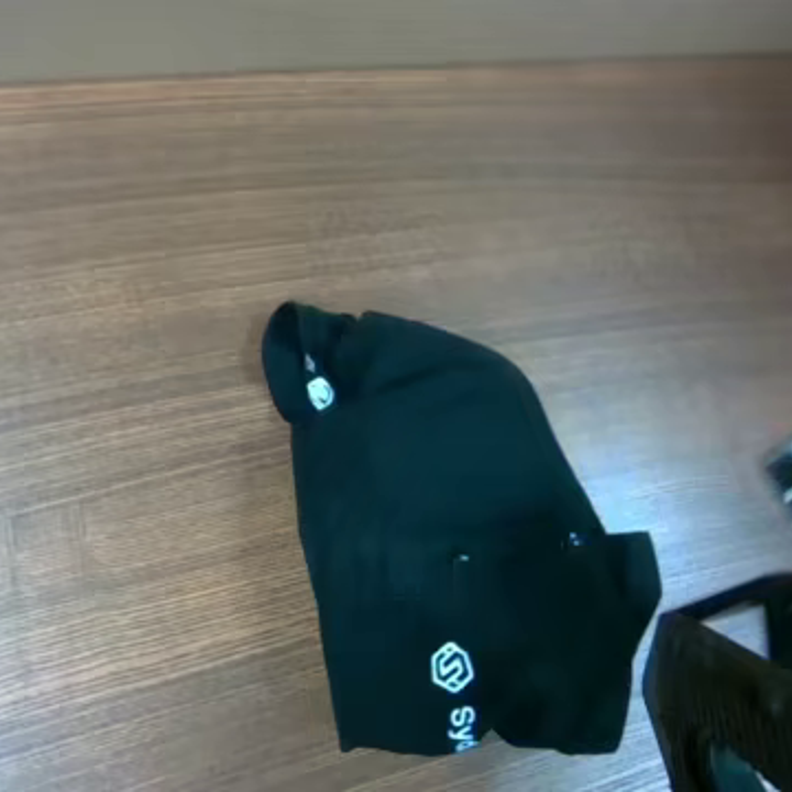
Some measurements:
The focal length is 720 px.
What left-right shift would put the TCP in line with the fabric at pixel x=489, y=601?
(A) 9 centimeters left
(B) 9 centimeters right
(B) 9 centimeters right
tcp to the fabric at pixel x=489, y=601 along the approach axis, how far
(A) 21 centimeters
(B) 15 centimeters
(A) 21 centimeters
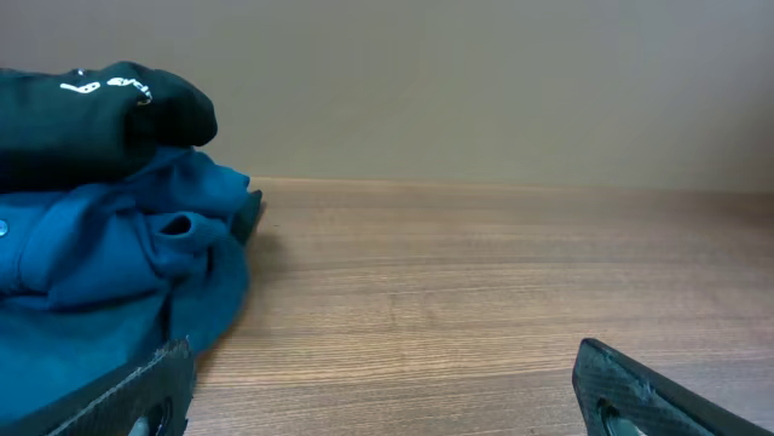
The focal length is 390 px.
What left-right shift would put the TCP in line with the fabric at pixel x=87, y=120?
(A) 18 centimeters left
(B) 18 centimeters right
(A) 18 centimeters left
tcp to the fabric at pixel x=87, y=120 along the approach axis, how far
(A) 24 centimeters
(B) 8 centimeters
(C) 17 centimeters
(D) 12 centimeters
(C) 17 centimeters
